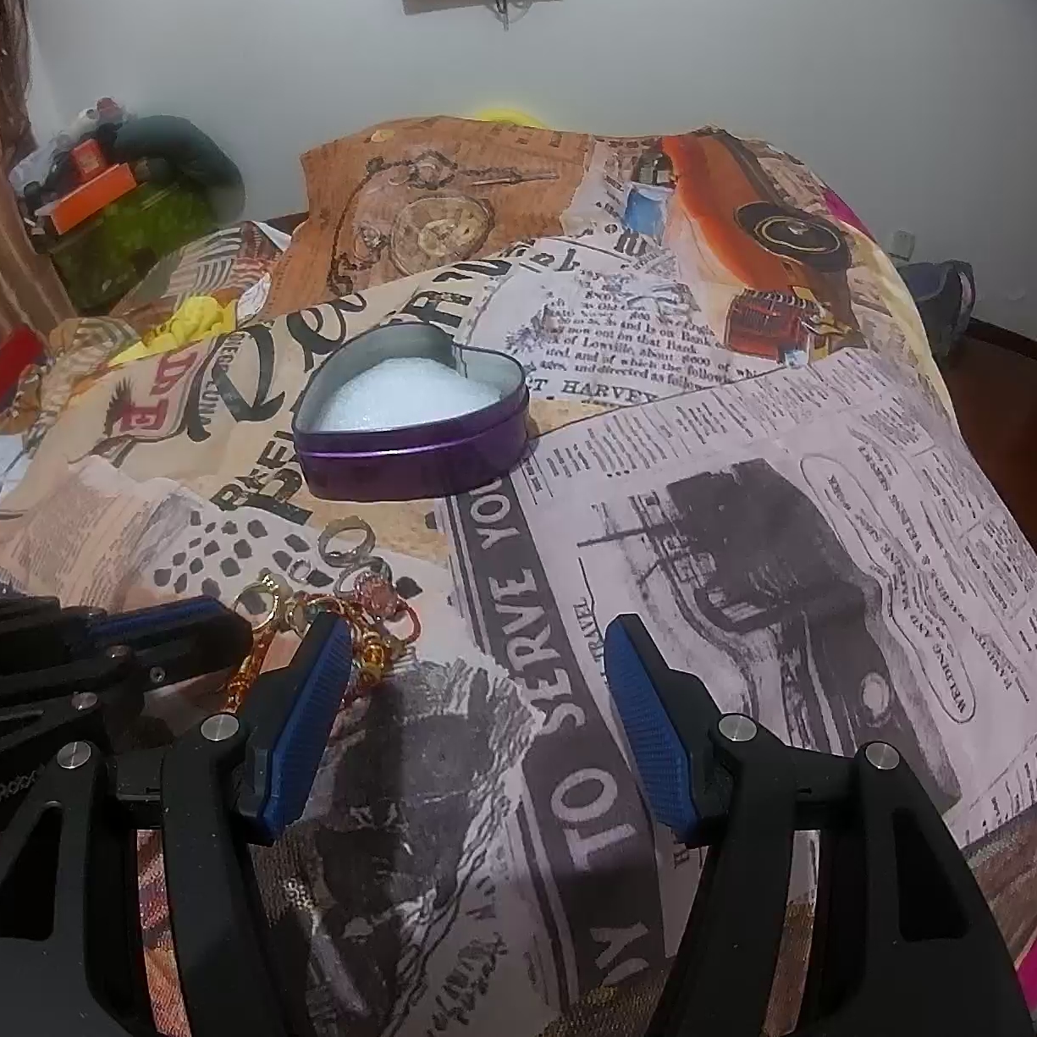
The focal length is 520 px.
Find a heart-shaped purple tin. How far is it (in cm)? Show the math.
Pixel: (438, 458)
Endpoints: (294, 415), (527, 407)
Span in the image = √((527 - 294)² + (415 - 407)²) = 233 px
Physical span ≈ 9.7 cm
Distance = focal length × physical span / span in the image = 520 × 9.7 / 233 = 21.6 cm
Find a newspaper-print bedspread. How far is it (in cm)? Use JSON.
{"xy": [749, 469], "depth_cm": 19.8}
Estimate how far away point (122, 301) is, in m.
0.988
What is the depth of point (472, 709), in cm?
13.7
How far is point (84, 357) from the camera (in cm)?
74.5
